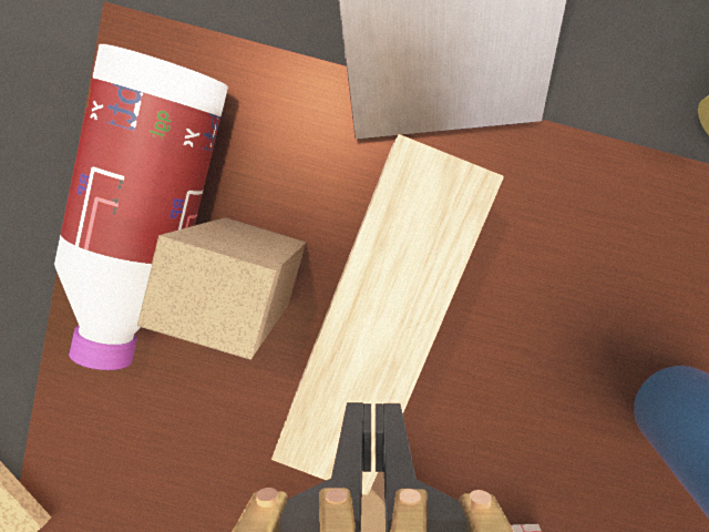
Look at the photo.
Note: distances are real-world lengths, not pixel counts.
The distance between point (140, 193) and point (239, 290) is 3.0 inches.
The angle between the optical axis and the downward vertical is 9°.
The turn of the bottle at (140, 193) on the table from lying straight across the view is 74°.
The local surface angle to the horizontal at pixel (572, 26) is 0°.
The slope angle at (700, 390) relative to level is 85°.
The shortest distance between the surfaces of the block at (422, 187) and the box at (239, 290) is 0.9 inches.
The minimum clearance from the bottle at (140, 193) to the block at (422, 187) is 3.0 inches.
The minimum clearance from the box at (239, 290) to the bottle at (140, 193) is 0.3 inches.
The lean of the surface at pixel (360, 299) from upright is 90°.
